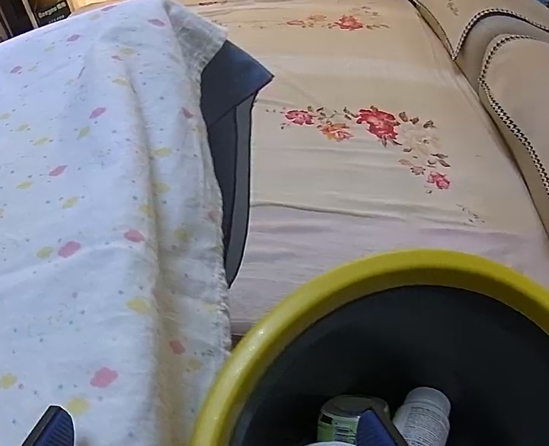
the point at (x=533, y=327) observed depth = 8 inches.
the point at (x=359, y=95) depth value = 46 inches.
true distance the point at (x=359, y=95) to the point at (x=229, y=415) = 45 inches.
